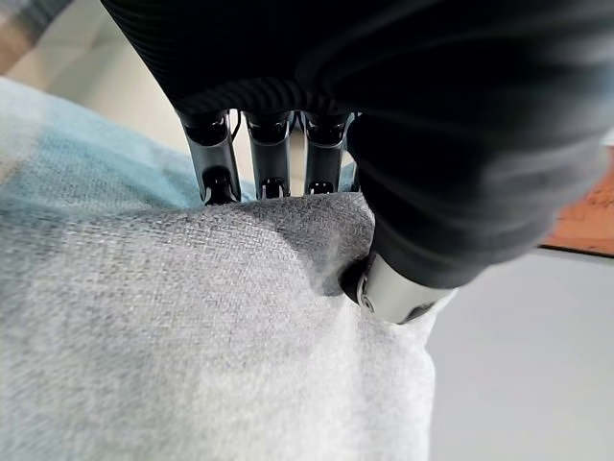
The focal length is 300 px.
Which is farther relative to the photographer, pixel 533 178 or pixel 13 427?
pixel 13 427

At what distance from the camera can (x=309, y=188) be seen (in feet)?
0.546

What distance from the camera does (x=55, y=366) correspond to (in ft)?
0.293

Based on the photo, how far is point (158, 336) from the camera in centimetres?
9.6

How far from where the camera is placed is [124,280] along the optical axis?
0.091 meters

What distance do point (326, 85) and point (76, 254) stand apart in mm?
85

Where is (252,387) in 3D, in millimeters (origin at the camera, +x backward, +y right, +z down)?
(-106, -21, 49)

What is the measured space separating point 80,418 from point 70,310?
1.30 inches

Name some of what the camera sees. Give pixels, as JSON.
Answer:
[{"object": "grey cloth", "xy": [193, 356]}]

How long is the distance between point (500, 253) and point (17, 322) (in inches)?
5.11

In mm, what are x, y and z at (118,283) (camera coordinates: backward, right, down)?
(-91, -59, 11)

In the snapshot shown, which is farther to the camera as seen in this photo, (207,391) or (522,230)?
(207,391)

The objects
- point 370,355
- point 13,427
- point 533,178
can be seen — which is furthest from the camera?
point 370,355

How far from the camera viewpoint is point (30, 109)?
14.1 cm

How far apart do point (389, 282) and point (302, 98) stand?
2.34 inches

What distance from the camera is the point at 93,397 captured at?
0.303 ft

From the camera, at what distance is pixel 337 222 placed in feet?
0.332

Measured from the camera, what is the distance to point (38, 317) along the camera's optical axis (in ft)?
0.287
